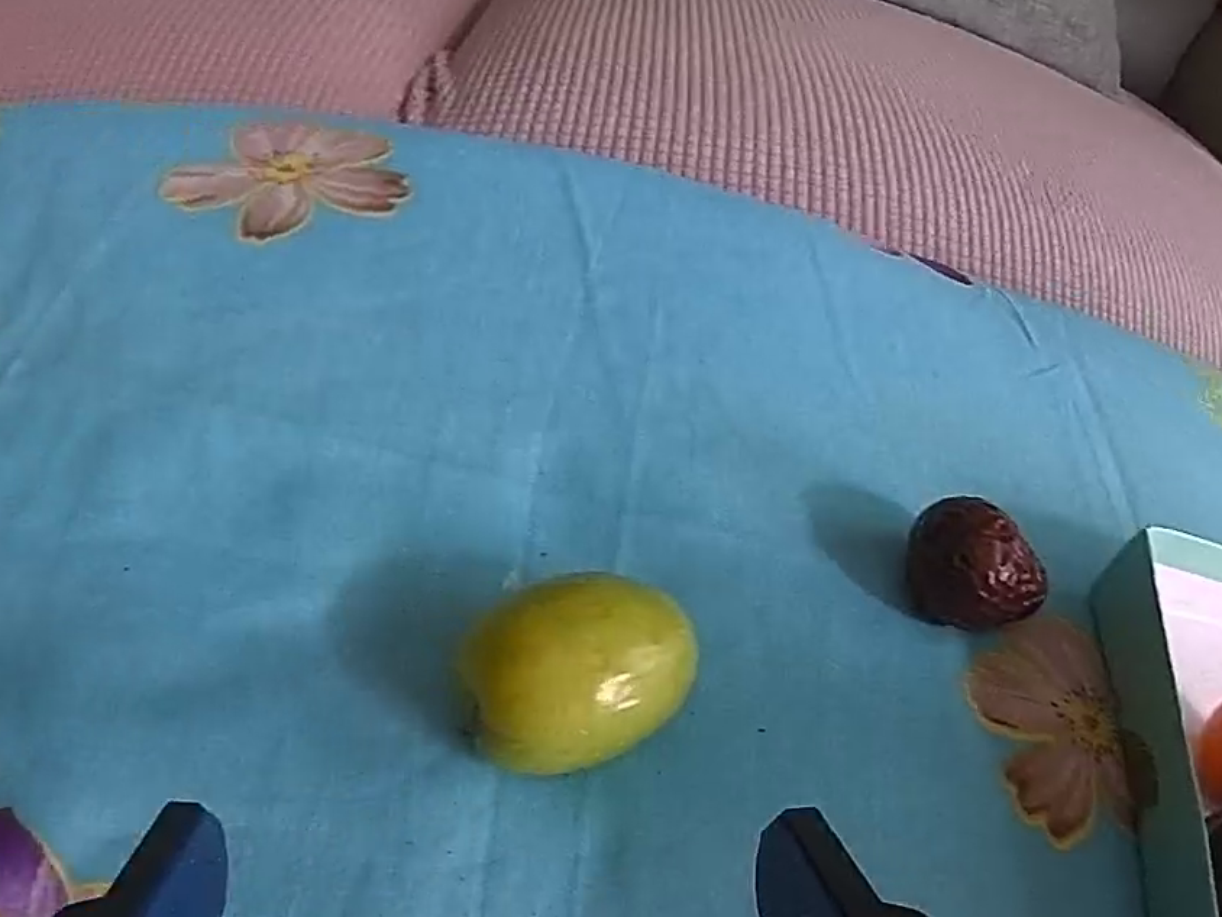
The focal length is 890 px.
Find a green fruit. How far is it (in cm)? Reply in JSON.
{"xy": [576, 670], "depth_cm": 16.5}
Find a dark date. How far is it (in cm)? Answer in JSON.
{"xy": [973, 562], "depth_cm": 19.9}
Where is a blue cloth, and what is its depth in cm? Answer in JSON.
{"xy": [178, 452], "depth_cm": 21.5}
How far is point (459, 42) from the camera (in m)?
0.497
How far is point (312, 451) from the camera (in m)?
0.220
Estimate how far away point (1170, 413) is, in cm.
28.7
